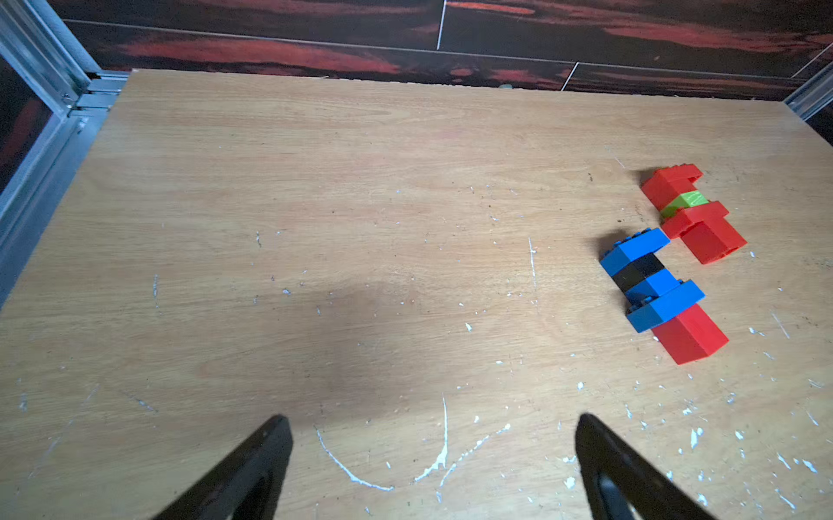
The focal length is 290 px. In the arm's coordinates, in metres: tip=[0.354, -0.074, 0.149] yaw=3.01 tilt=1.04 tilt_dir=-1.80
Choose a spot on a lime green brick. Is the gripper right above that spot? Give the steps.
Lime green brick: at (684, 202)
Spot straight below the gripper: (397, 445)
Gap right in the image ≈ 0.323 m
Gap up in the image ≈ 0.229 m
Image right, in the arm's axes = (cos(yaw), sin(yaw)) = (cos(3.01), sin(3.01)) = (-0.991, 0.131)
Image up, in the arm's axes = (-sin(yaw), cos(yaw)) = (-0.131, -0.991)
Move = gap right × image right + gap up × image up = 0.323 × (-0.991, 0.131) + 0.229 × (-0.131, -0.991) = (-0.350, -0.185) m
Goal = tip + move = (0.354, -0.074) + (-0.350, -0.185) = (0.004, -0.259) m
Distance to move = √((-0.350)² + (-0.185)²) = 0.396 m
Lined up (within 0.02 m)? 0.396 ≥ 0.02, so no
